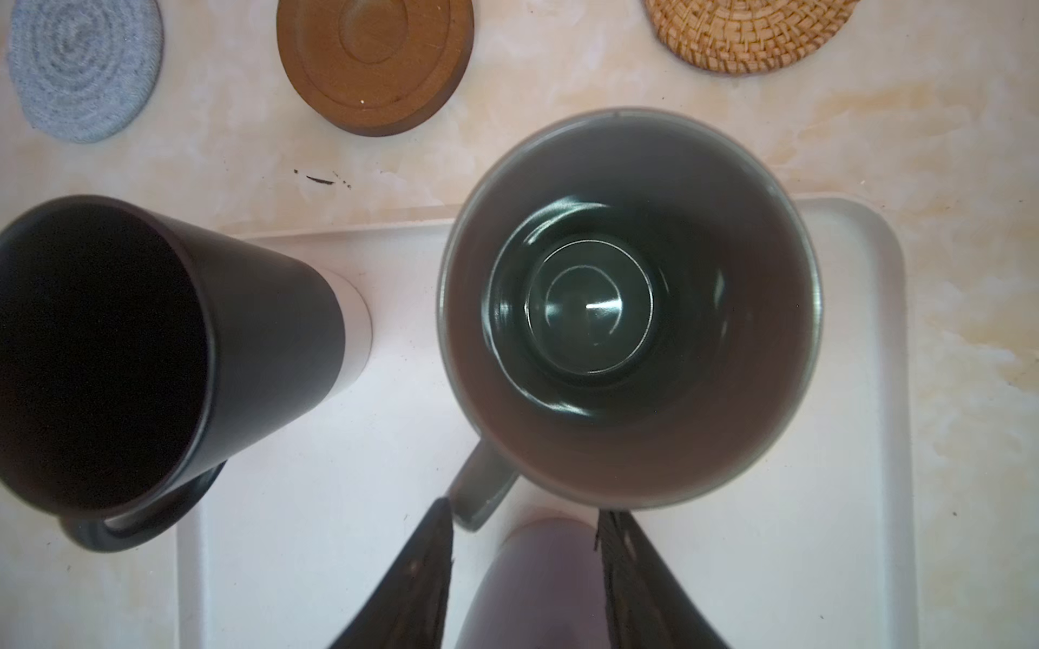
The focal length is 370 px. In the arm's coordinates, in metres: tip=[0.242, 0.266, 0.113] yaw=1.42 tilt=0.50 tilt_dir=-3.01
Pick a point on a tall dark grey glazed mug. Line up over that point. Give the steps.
Tall dark grey glazed mug: at (250, 330)
Spot straight below the gripper: (548, 415)
Gap right in the picture ~ -0.086 m
Gap up in the picture ~ 0.045 m
Picture right, in the arm's axes = (cos(yaw), sin(yaw)) = (cos(1.42), sin(1.42)) = (0.150, 0.989)
Picture up, in the arm's axes = (-sin(yaw), cos(yaw)) = (-0.989, 0.150)
Move = gap right * picture right + gap up * picture up = -0.086 * (0.150, 0.989) + 0.045 * (-0.989, 0.150) = (-0.057, -0.078) m
Goal = tip + move = (0.242, 0.266) + (-0.057, -0.078) = (0.185, 0.188) m
Distance to move = sqrt((-0.057)**2 + (-0.078)**2) = 0.097 m
Lined up before the move (within 0.02 m)? 0.097 >= 0.02, so no
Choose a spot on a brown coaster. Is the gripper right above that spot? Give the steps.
Brown coaster: at (373, 57)
Spot straight below the gripper: (548, 415)
Gap right in the picture ~ -0.096 m
Gap up in the picture ~ 0.183 m
Picture right, in the arm's axes = (cos(yaw), sin(yaw)) = (cos(1.42), sin(1.42)) = (0.150, 0.989)
Picture up, in the arm's axes = (-sin(yaw), cos(yaw)) = (-0.989, 0.150)
Move = gap right * picture right + gap up * picture up = -0.096 * (0.150, 0.989) + 0.183 * (-0.989, 0.150) = (-0.195, -0.067) m
Goal = tip + move = (0.242, 0.266) + (-0.195, -0.067) = (0.047, 0.199) m
Distance to move = sqrt((-0.195)**2 + (-0.067)**2) = 0.206 m
Lined up (within 0.02 m)? 0.206 >= 0.02, so no
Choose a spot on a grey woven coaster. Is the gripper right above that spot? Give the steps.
Grey woven coaster: at (110, 41)
Spot straight below the gripper: (548, 415)
Gap right in the picture ~ -0.263 m
Gap up in the picture ~ 0.204 m
Picture right, in the arm's axes = (cos(yaw), sin(yaw)) = (cos(1.42), sin(1.42)) = (0.150, 0.989)
Picture up, in the arm's axes = (-sin(yaw), cos(yaw)) = (-0.989, 0.150)
Move = gap right * picture right + gap up * picture up = -0.263 * (0.150, 0.989) + 0.204 * (-0.989, 0.150) = (-0.241, -0.230) m
Goal = tip + move = (0.242, 0.266) + (-0.241, -0.230) = (0.001, 0.036) m
Distance to move = sqrt((-0.241)**2 + (-0.230)**2) = 0.333 m
Lined up (within 0.02 m)? 0.333 >= 0.02, so no
